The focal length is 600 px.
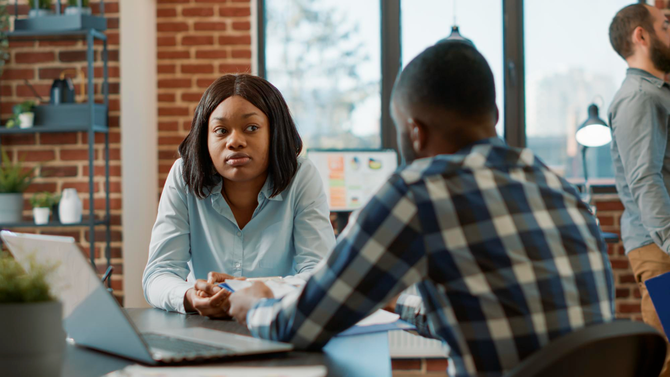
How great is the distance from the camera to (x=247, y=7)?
3.30 meters

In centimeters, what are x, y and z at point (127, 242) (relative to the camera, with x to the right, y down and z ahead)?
(-105, 27, 300)

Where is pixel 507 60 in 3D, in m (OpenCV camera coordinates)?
(0.98, -0.72, 3.37)

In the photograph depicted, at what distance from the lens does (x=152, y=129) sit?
3258 millimetres

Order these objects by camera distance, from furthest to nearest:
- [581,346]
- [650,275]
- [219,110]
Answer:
[650,275] → [219,110] → [581,346]

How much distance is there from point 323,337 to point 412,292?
0.61 meters

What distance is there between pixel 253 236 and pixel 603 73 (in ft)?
8.29

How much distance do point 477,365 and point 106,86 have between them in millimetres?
2616

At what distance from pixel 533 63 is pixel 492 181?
9.05 feet

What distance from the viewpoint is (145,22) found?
3.14 meters

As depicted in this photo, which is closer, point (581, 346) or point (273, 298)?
point (581, 346)

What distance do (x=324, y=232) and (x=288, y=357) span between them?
0.74 m

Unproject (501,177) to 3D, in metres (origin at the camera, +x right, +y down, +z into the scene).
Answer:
(0.24, -0.02, 0.87)

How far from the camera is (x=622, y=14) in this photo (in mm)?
2453

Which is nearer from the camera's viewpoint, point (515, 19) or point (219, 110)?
point (219, 110)

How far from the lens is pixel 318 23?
11.3ft

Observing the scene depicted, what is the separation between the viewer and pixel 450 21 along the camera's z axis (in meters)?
3.38

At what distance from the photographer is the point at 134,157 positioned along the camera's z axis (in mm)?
3057

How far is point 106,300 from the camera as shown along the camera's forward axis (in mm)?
860

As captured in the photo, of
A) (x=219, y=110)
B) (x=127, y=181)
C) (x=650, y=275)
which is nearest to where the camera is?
(x=219, y=110)

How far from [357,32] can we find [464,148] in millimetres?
2633

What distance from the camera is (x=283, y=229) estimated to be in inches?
65.1

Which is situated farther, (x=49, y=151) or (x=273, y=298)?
(x=49, y=151)
